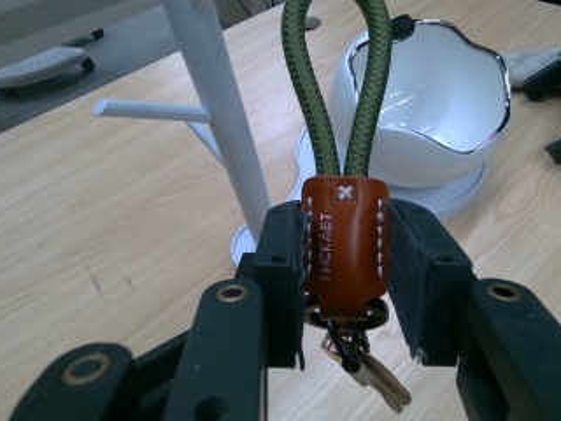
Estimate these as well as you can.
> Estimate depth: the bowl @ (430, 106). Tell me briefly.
The camera is 0.324m from the bowl @ (430, 106).
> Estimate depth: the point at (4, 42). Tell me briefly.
The camera is 1.217m from the point at (4, 42).
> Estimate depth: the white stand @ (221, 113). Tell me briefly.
The camera is 0.188m from the white stand @ (221, 113).
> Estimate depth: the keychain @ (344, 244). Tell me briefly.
The camera is 0.093m from the keychain @ (344, 244).
